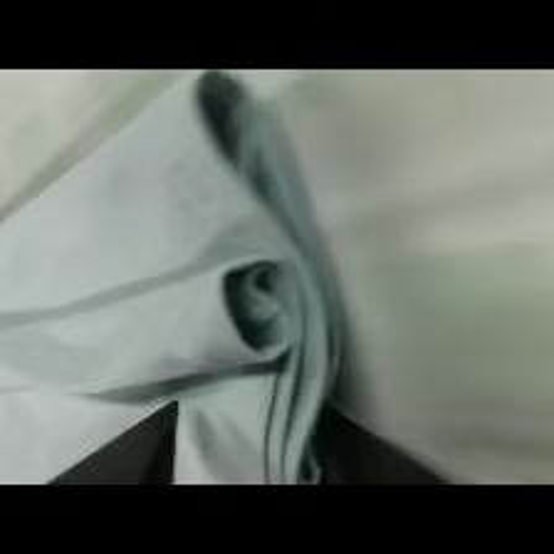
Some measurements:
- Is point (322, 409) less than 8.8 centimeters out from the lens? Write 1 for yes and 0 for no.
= 0
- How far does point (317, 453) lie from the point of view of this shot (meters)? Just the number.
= 0.183
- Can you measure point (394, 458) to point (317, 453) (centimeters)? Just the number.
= 4.2
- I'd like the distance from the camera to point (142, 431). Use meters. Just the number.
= 0.164
